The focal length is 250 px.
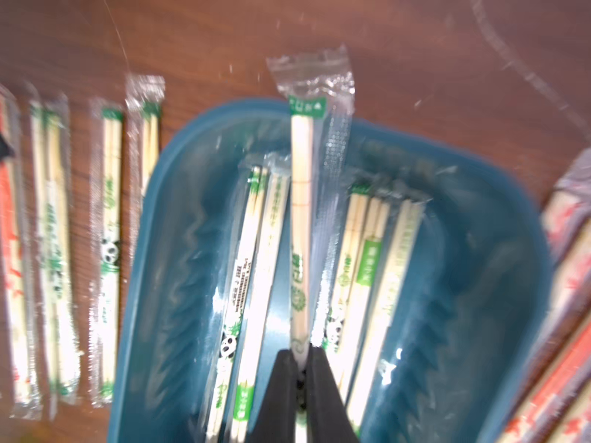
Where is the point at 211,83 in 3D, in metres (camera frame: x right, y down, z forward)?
(-0.058, -0.089, 0.171)

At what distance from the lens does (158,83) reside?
0.173 m

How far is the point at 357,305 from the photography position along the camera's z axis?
6.50 inches

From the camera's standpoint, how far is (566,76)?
0.158 m

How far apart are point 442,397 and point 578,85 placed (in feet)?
0.625

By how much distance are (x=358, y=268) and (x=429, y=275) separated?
1.72 inches

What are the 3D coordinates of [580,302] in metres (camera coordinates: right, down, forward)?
(0.181, 0.049, 0.164)

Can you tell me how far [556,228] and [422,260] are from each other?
0.086 meters

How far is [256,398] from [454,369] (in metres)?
0.131

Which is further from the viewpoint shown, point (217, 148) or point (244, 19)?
point (244, 19)

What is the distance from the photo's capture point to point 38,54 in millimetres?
176

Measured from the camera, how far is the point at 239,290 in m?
0.172

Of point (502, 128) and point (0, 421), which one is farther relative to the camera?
point (0, 421)

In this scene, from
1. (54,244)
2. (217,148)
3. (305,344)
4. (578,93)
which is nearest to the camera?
(305,344)

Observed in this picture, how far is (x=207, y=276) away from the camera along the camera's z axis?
168 millimetres

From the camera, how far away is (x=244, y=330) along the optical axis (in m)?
0.179

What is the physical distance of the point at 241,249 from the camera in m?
0.169
